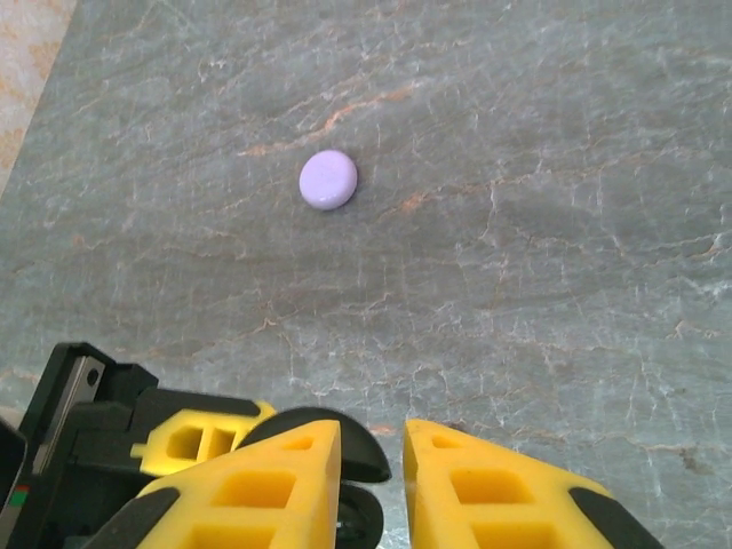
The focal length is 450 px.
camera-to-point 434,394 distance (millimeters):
307
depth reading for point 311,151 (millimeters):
394
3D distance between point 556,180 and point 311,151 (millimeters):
204
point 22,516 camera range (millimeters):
125
